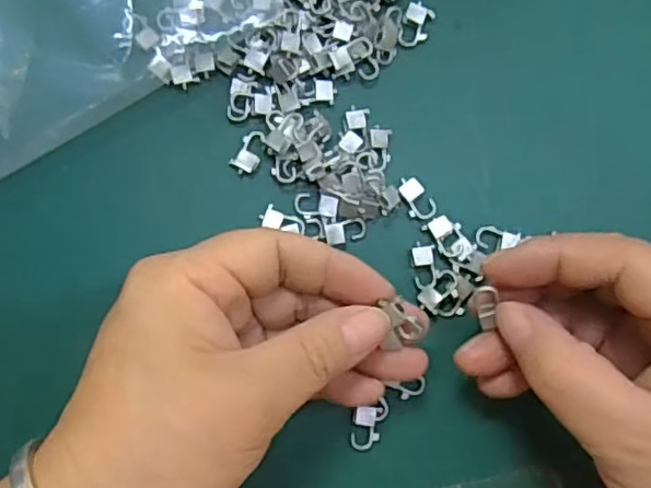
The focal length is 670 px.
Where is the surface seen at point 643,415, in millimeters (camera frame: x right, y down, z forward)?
(87, 47, 190)

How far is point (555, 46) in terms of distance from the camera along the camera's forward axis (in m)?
0.276

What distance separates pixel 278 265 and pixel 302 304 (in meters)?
0.021

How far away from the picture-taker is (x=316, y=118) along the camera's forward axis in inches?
10.22

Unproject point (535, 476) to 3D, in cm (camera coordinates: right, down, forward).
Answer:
(7.9, 8.7, 25.8)

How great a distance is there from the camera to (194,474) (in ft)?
0.581

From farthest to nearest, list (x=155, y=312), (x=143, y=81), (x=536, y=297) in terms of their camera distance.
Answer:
(x=143, y=81) > (x=536, y=297) > (x=155, y=312)

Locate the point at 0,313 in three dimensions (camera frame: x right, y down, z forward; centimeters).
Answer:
(-12.6, 2.7, 25.6)

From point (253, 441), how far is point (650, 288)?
0.118 meters

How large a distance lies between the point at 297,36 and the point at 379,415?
0.146 meters

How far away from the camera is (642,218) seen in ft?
0.883

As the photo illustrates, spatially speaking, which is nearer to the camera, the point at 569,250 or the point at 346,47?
the point at 569,250

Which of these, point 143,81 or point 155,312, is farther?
point 143,81

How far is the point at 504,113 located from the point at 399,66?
4.6 cm

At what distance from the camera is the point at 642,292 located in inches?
7.62

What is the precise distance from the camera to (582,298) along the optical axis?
22.8 centimetres

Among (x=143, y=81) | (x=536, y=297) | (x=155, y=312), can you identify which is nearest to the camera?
(x=155, y=312)

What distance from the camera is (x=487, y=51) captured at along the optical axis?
273mm

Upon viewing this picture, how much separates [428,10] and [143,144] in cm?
12.3

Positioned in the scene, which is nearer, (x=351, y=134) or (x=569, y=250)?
(x=569, y=250)

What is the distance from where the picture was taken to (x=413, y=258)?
259 millimetres

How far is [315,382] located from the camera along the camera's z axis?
200 mm
